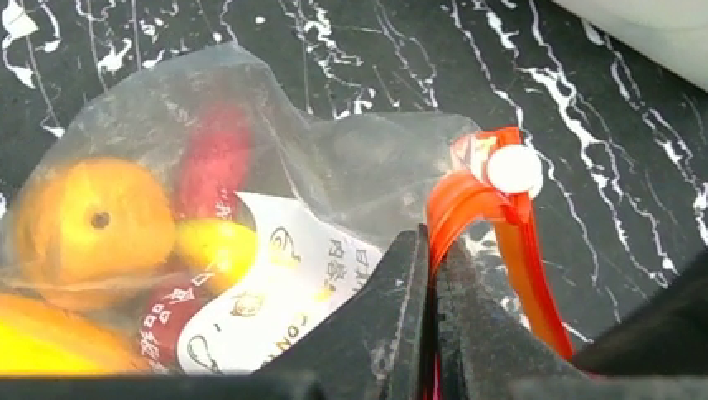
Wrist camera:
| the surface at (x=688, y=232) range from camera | 45.3 cm |
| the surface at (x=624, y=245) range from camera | 43.7 cm |
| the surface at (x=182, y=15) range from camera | 39.9 cm |
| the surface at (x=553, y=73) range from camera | 45.7 cm |
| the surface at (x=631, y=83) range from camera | 47.2 cm |
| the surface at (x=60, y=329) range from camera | 30.0 cm |
